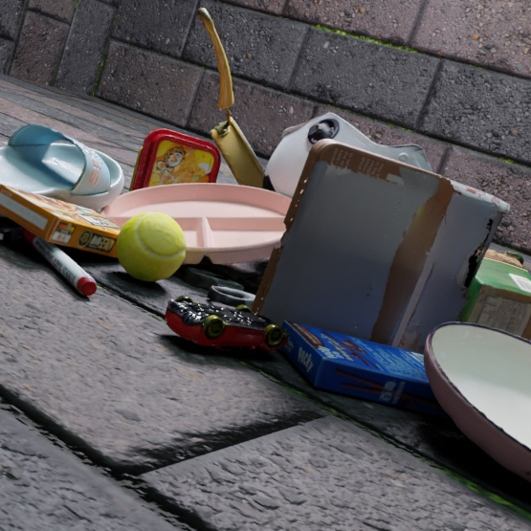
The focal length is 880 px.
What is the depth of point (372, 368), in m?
0.699
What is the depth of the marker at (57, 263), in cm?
75.9
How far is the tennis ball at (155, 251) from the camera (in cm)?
81.3
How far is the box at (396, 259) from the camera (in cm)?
78.8
